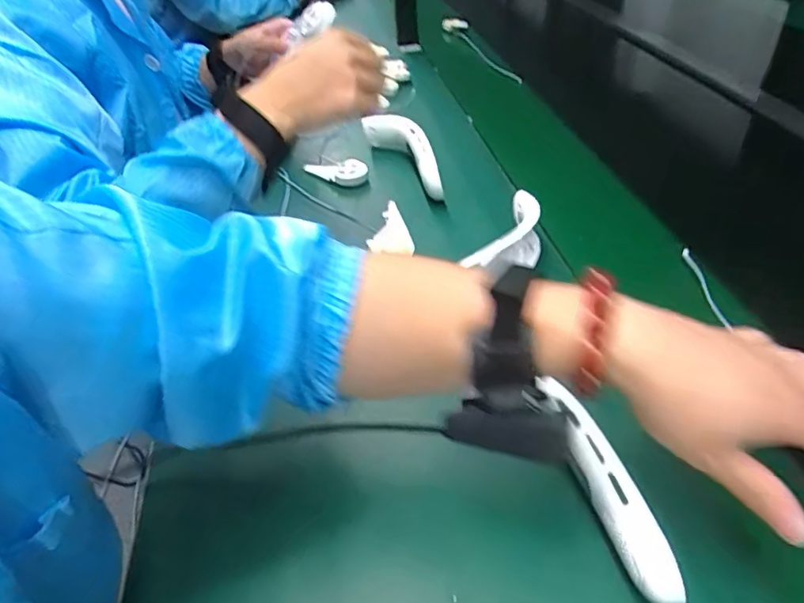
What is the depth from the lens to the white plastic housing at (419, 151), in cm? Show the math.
Opposite edges: (361, 120), (444, 195)
True span across the view: about 14.6 cm
Span in the image = sqrt((444 - 361)^2 + (195 - 120)^2) = 112 px
Focal length: about 560 px
Distance from the camera = focal length * true span / span in the image = 560 * 14.6 / 112 = 73.0 cm
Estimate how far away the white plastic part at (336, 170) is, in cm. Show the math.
Opposite edges: (305, 171), (365, 163)
True span across the view: about 8.0 cm
Span in the image = sqrt((365 - 305)^2 + (171 - 163)^2) = 61 px
Distance from the camera = focal length * true span / span in the image = 560 * 8.0 / 61 = 73.4 cm
